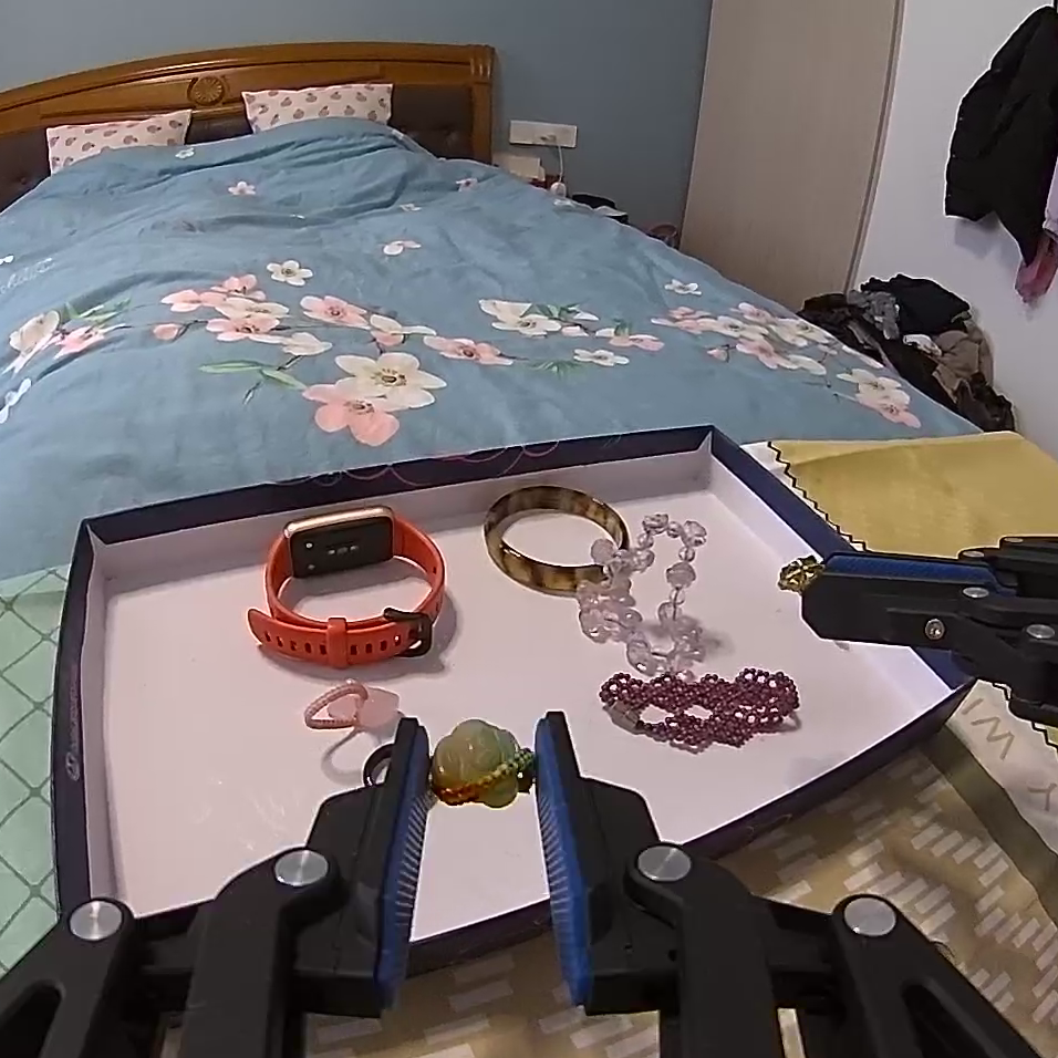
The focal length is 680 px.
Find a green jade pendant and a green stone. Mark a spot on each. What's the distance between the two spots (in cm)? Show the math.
Green jade pendant: at (475, 760), depth ≈ 12.1 cm
Green stone: at (799, 576), depth ≈ 17.8 cm
Offset in the image plane ≈ 9.7 cm
Depth offset = 17.8 - 12.1 = 5.7 cm
Distance = √(offset in the image plane² + depth offset²) = √(9.7² + 5.7²) = 11.3 cm
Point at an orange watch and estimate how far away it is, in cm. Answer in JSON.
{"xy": [350, 581], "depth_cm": 26.4}
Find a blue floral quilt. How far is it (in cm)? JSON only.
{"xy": [250, 346], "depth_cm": 54.4}
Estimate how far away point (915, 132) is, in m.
1.322
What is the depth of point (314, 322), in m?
0.654
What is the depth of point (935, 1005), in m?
0.049
